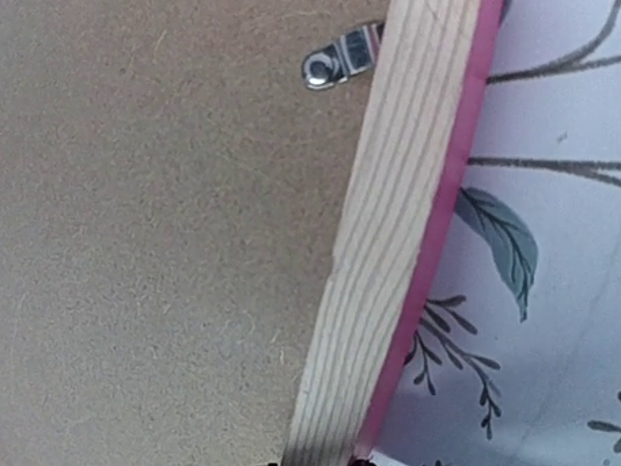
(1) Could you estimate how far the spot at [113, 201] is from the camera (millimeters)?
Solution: About 127 mm from the camera.
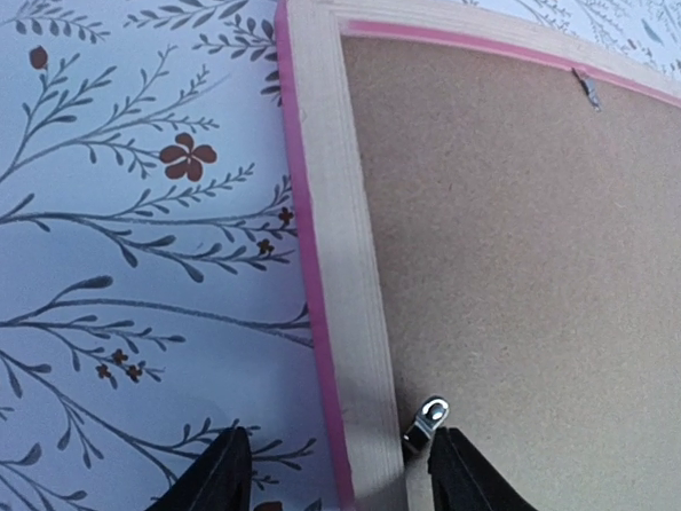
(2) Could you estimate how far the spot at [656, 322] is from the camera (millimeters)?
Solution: About 151 mm from the camera.
